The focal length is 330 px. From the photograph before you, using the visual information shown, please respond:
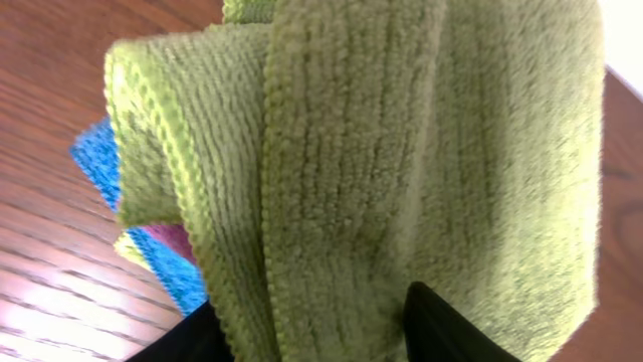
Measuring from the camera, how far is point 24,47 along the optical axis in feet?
0.475

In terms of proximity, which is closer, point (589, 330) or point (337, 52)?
point (337, 52)

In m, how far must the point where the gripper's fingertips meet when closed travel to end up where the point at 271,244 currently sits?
0.033

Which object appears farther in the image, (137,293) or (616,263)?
(616,263)

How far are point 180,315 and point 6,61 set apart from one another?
0.465 feet

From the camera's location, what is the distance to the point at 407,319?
87 mm

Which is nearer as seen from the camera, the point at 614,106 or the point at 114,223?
the point at 114,223

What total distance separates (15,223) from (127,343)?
0.251 ft

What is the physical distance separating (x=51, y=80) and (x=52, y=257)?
82 mm

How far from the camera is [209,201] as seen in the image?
0.065 meters

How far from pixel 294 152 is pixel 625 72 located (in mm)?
354

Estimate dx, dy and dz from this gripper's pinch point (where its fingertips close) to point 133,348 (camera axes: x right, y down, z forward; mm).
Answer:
(-96, 51, 69)

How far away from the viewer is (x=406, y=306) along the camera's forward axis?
0.293 feet

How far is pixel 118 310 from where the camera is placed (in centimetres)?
16.2

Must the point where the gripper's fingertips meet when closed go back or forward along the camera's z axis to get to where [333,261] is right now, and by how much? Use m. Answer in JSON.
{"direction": "back", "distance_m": 0.018}

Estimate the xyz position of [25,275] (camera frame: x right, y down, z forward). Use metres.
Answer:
(-0.138, 0.043, 0.149)

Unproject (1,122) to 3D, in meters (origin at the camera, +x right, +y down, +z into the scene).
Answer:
(-0.143, -0.027, 0.144)

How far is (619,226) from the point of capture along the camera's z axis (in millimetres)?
288

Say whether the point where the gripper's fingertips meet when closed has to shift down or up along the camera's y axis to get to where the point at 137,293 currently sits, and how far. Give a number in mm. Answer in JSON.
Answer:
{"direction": "down", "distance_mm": 23}

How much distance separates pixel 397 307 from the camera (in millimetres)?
84

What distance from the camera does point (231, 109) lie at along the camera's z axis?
2.62 inches

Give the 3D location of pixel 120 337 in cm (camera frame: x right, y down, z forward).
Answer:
(-10.3, 7.8, 16.2)

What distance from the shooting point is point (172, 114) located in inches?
2.42

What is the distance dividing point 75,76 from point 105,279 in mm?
98

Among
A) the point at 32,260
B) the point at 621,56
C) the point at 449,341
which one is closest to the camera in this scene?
the point at 449,341

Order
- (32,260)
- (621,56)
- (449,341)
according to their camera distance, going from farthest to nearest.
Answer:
1. (621,56)
2. (32,260)
3. (449,341)
